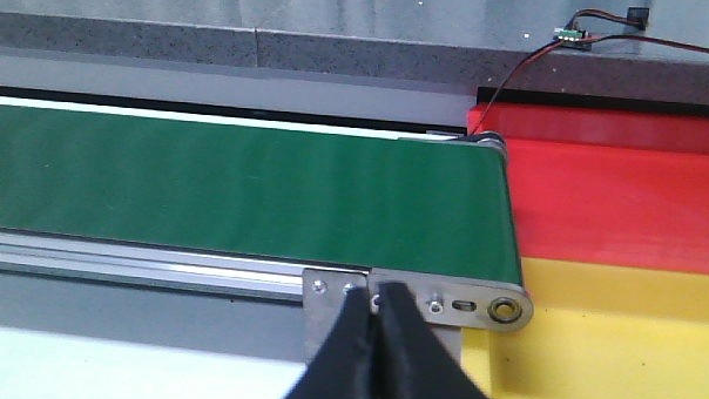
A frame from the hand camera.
tool tip to the conveyor belt at pixel (248, 188), distance please
(Unit: cm) Number only.
25.1

